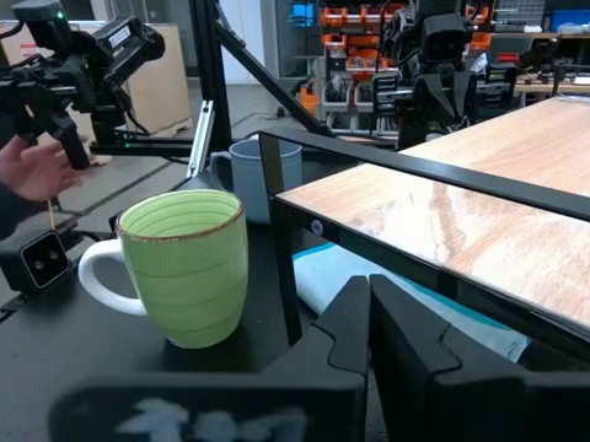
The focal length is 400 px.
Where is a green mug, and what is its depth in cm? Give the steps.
Position in the image: (180, 246)
Opposite edges: (79, 269), (247, 269)
Apparent size = 247 − 79 = 168 px
Actual size ≈ 11.7 cm
Distance = focal length × actual size ÷ apparent size = 400 × 11.7 ÷ 168 = 27.9 cm
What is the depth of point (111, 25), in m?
0.80
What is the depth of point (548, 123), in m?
0.34
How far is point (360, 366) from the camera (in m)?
0.06
